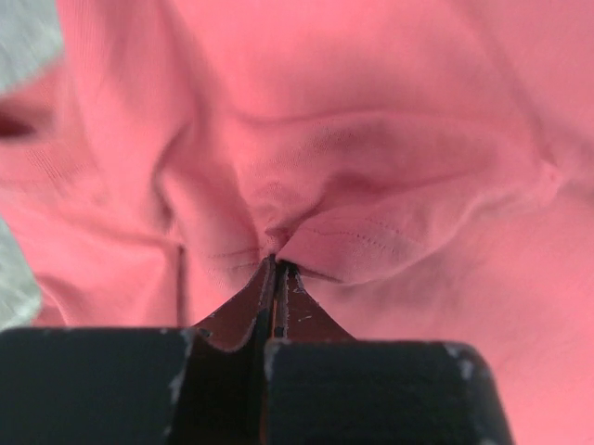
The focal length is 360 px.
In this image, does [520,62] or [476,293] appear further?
[476,293]

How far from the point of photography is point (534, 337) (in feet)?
0.653

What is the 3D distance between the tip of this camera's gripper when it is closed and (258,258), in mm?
25

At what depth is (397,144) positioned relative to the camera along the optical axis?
0.154 metres

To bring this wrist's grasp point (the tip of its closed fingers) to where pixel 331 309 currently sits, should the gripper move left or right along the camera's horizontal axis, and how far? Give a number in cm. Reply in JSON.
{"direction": "right", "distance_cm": 2.5}

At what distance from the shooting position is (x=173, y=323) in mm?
189

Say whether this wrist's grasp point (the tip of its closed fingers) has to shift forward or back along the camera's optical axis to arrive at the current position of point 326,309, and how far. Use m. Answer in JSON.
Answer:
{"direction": "forward", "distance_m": 0.043}

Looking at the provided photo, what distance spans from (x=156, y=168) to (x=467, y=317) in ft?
0.563

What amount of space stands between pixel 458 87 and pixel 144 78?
12.6 cm

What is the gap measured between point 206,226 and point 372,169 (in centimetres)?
7.7

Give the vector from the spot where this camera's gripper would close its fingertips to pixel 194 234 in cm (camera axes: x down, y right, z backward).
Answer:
(-1.4, -3.9, -1.2)

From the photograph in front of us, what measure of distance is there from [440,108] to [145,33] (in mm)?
120

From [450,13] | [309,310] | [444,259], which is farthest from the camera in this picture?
[444,259]

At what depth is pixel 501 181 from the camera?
6.13 inches

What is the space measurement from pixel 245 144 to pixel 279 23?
48mm

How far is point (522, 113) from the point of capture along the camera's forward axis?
0.151m

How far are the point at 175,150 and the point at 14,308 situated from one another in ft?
0.440

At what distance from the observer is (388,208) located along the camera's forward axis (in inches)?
6.24

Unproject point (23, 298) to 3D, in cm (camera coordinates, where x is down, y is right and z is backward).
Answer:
(3.9, -14.4, -19.1)

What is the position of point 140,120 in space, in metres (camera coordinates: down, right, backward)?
(-0.042, -0.061, -0.143)

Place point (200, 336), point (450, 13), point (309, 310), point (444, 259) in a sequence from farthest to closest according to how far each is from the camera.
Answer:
1. point (444, 259)
2. point (450, 13)
3. point (309, 310)
4. point (200, 336)

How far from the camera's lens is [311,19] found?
0.450 ft

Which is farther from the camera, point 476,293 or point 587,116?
point 476,293

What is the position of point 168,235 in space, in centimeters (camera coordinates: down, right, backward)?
(0.5, -5.9, -16.7)

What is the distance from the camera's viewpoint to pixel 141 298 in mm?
178

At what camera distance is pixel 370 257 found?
162mm
